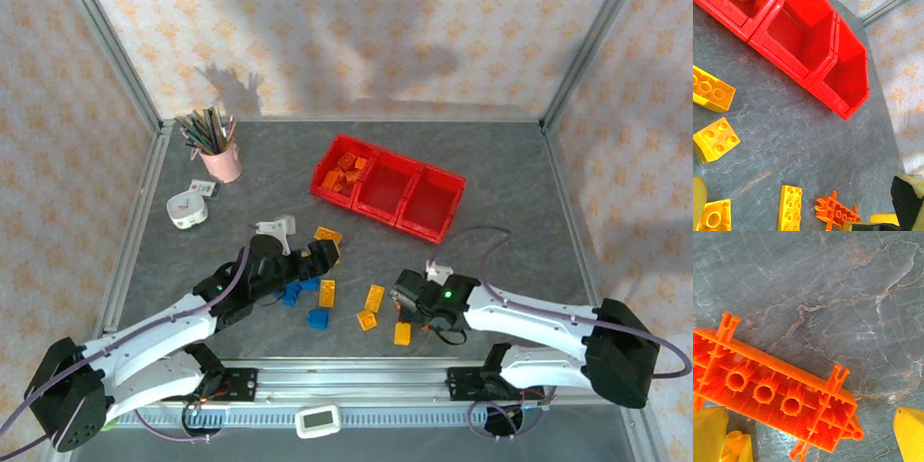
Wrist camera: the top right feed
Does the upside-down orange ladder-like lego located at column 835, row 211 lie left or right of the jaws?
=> Right
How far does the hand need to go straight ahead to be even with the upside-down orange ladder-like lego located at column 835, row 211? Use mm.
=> About 139 millimetres
